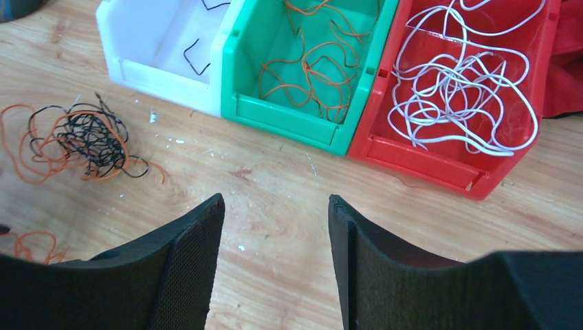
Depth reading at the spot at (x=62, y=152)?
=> 12.2in
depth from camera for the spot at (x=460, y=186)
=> 9.7in
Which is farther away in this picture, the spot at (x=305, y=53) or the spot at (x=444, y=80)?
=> the spot at (x=305, y=53)
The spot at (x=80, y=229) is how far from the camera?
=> 11.4in
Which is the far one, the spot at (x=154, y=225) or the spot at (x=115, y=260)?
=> the spot at (x=154, y=225)
